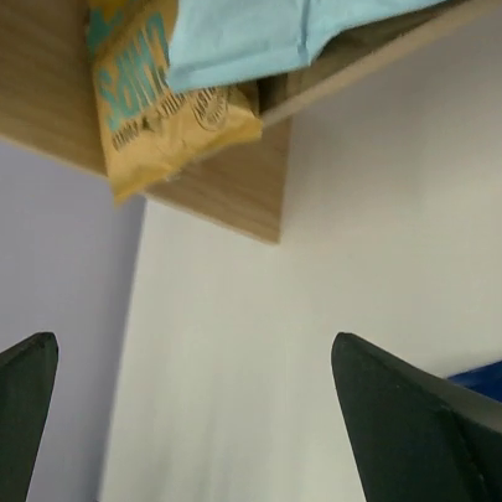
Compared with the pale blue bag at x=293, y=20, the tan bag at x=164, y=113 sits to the left in the photo.
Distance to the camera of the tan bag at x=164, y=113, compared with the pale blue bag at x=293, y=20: farther.
